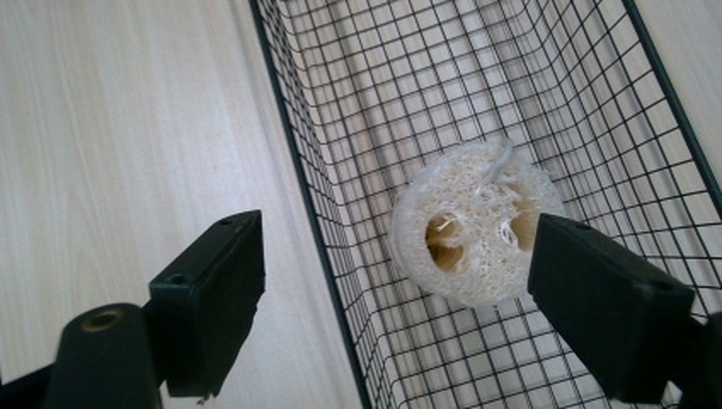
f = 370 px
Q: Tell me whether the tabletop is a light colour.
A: Yes, the tabletop is a light, pale wood colour.
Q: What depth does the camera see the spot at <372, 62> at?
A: Roughly 23.6 cm.
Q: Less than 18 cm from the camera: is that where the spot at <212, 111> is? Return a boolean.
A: False
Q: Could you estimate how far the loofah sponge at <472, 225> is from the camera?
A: Roughly 13.9 cm.
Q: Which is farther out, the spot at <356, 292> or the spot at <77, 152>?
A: The spot at <77, 152>.
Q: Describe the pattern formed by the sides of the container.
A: The sides form a grid of crossing dark wires.
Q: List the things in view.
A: Loofah sponge, wire basket, wooden surface, black gripper fingers
